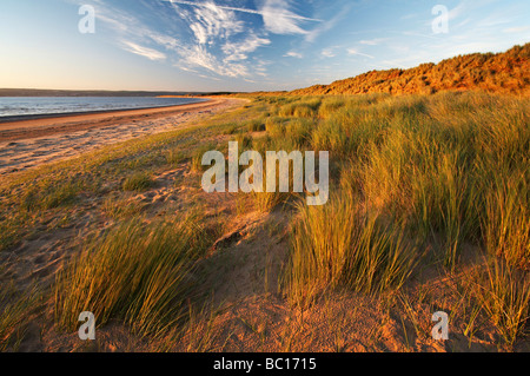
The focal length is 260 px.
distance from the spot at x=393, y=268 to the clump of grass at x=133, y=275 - 4.5 feet
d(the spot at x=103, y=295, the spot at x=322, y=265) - 3.8 feet
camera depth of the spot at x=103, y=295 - 4.4 feet
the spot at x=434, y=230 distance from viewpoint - 5.1 feet
